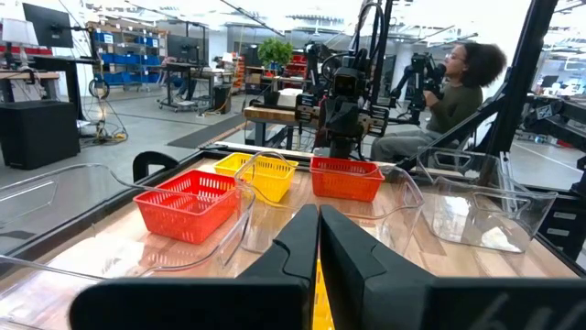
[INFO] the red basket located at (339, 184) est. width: 14.2 cm
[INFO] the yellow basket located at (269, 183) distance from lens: 59.6 cm
